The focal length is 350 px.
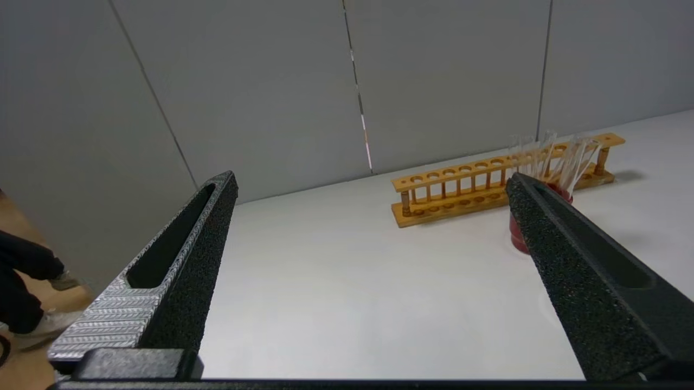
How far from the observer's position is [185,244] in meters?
0.091

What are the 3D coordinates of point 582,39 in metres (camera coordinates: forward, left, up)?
(0.706, -0.487, 0.313)

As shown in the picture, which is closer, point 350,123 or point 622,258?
point 622,258

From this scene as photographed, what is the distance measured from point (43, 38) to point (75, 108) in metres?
0.129

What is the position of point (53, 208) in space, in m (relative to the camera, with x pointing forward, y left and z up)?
(0.810, 0.678, -0.038)

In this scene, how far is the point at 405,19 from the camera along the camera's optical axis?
26.50 inches

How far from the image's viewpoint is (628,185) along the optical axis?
1.992 ft

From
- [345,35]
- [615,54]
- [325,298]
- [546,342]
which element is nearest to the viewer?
[546,342]

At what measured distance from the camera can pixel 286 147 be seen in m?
0.785

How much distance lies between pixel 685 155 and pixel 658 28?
26.9cm

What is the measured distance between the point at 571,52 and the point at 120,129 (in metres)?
0.950

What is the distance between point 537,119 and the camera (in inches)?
31.14

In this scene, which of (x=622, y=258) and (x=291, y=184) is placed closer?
(x=622, y=258)

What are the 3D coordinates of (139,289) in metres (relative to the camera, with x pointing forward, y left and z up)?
(0.077, 0.045, -0.022)

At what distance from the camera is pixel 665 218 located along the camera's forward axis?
530 millimetres

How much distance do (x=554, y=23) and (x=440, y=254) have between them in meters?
0.526

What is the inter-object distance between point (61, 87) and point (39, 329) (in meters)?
1.671

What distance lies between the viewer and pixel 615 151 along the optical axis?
0.699 m

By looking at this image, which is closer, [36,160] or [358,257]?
[358,257]

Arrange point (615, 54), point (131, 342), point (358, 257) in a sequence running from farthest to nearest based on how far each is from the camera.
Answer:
point (615, 54) > point (358, 257) > point (131, 342)

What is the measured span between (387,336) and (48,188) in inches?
32.13

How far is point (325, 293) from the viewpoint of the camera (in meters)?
0.536

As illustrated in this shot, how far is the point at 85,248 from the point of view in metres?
0.877
